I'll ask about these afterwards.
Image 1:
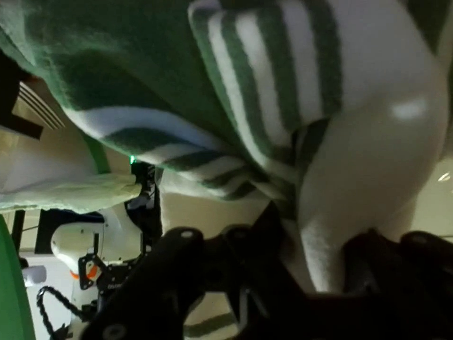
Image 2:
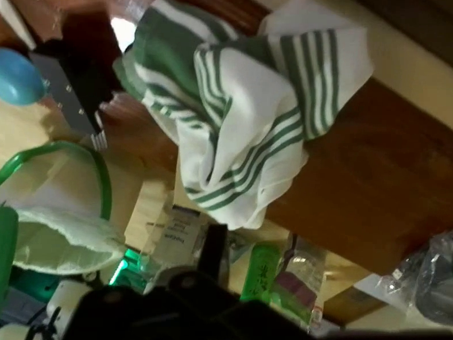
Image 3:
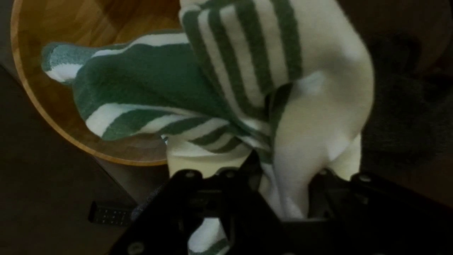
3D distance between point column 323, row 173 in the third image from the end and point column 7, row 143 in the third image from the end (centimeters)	42
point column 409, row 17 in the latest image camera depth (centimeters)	53
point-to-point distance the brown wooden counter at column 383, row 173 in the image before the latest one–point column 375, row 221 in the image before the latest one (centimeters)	9
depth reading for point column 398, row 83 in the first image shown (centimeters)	10
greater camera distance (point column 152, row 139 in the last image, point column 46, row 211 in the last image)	point column 46, row 211 in the last image
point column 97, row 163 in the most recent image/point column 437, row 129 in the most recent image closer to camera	point column 437, row 129 in the most recent image
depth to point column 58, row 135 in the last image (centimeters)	47
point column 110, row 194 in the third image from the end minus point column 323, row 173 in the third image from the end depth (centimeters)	34
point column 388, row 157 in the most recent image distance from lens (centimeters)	42
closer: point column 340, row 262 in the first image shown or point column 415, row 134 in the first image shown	point column 415, row 134 in the first image shown
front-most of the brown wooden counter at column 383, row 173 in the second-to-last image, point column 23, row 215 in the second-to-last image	brown wooden counter at column 383, row 173 in the second-to-last image
